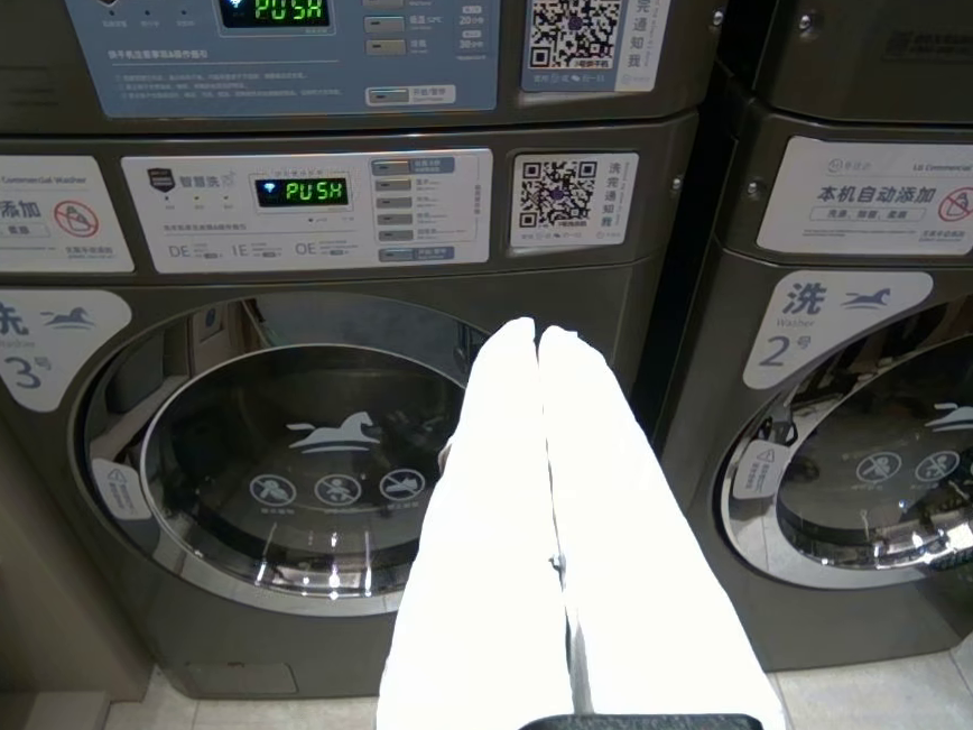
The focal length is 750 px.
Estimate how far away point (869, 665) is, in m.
1.29
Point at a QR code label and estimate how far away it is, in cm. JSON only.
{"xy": [571, 185], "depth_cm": 60.1}
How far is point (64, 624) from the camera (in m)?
1.04
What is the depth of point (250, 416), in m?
0.78
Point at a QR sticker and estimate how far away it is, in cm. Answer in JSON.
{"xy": [555, 42], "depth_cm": 51.8}
